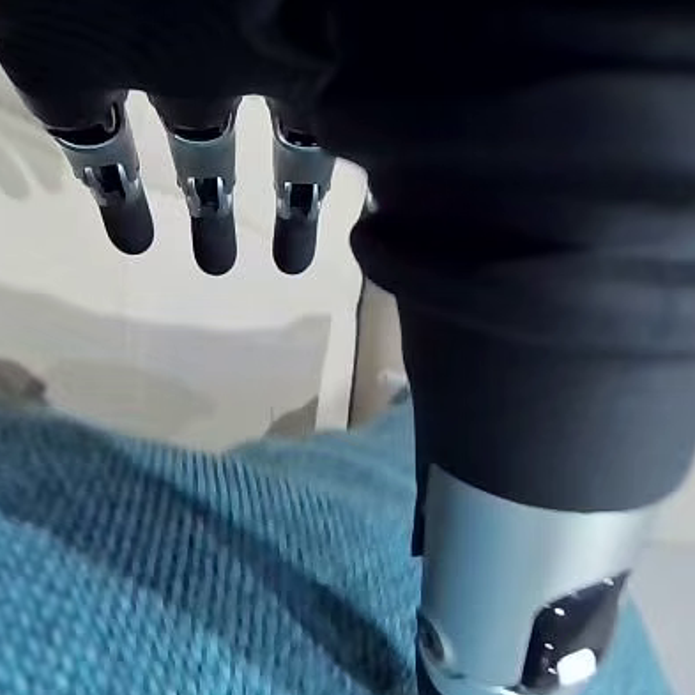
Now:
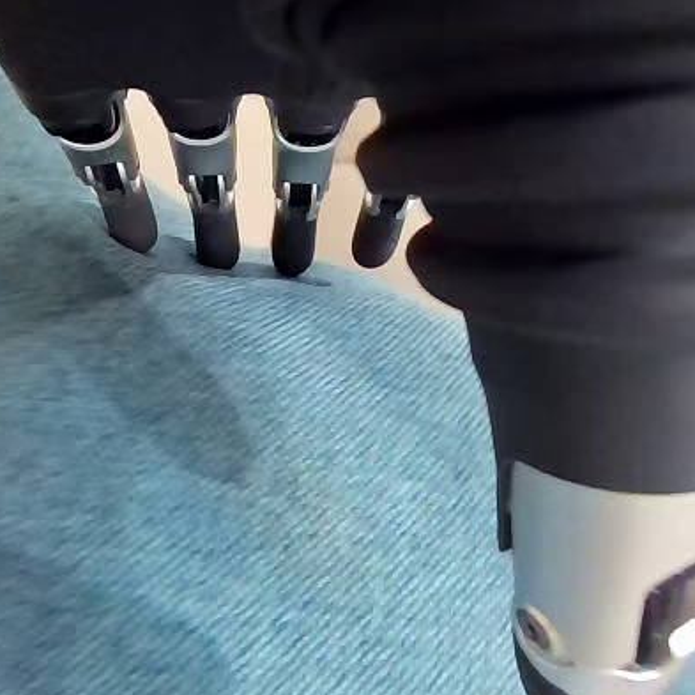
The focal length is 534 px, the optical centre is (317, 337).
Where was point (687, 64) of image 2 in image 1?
on the gripper
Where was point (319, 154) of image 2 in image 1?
on the gripper
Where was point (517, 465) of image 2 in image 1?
on the gripper
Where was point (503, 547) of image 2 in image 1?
on the gripper
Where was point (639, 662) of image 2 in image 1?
on the gripper
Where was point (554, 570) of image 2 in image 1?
on the gripper
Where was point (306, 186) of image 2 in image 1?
on the gripper
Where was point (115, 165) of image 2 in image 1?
on the gripper
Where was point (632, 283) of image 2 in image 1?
on the gripper
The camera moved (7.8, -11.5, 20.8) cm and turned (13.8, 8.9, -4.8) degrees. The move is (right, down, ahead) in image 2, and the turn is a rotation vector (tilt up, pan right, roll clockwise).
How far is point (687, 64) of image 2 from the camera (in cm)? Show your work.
Match in image 1: it moves with the camera, so can't triangulate
Depth by eye ≈ 4.1 cm
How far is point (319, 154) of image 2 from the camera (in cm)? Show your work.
Match in image 1: it moves with the camera, so can't triangulate
Depth by eye ≈ 13.2 cm
